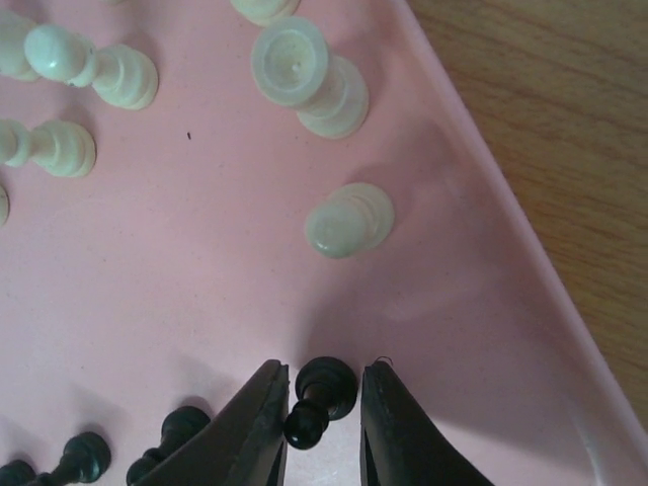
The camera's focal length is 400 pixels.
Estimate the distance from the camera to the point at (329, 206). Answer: 69 mm
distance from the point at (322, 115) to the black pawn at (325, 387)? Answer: 60 mm
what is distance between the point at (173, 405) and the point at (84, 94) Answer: 93 mm
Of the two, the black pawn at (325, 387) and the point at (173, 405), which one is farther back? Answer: the point at (173, 405)
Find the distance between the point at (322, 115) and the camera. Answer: 80 mm
